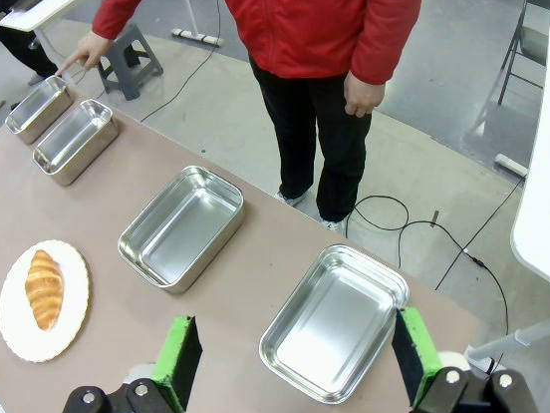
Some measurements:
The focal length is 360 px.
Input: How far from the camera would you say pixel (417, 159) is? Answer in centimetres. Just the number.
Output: 167.2
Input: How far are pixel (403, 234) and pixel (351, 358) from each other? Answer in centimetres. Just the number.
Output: 114.0
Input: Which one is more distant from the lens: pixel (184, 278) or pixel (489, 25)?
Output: pixel (489, 25)
